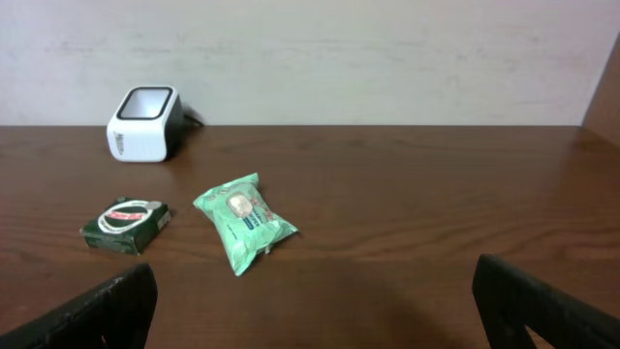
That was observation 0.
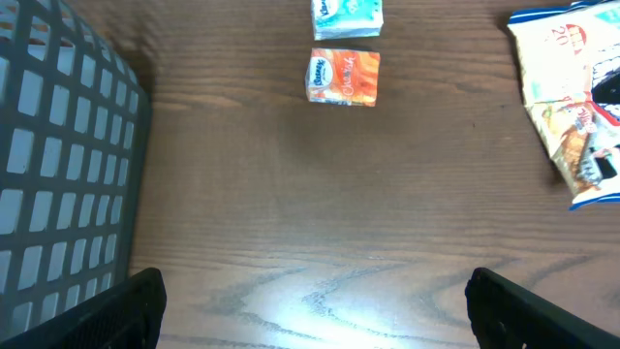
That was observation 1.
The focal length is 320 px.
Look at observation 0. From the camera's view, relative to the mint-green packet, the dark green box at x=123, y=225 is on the left.
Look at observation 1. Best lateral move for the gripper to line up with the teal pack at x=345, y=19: right.
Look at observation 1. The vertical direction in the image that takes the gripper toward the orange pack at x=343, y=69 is up.
